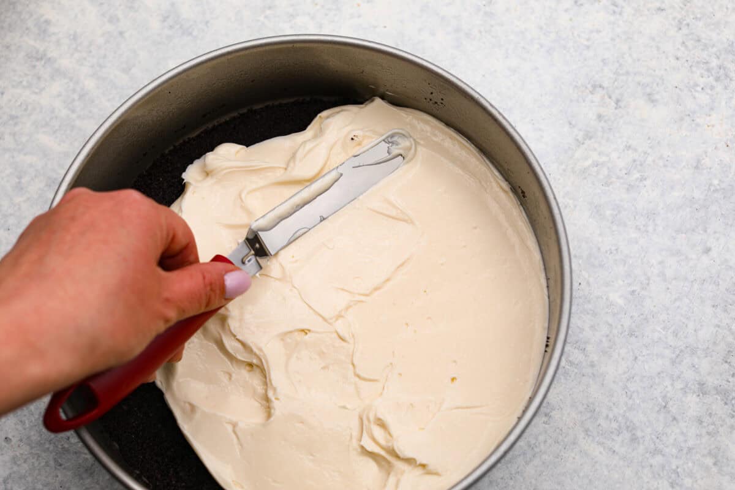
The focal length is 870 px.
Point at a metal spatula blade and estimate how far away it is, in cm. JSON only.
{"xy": [321, 199], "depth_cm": 43.5}
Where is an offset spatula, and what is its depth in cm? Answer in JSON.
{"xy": [243, 258], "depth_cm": 42.1}
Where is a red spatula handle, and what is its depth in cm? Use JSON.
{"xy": [122, 374], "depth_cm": 34.9}
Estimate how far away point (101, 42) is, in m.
0.51
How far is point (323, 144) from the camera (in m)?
0.45
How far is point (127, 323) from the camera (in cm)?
32.7
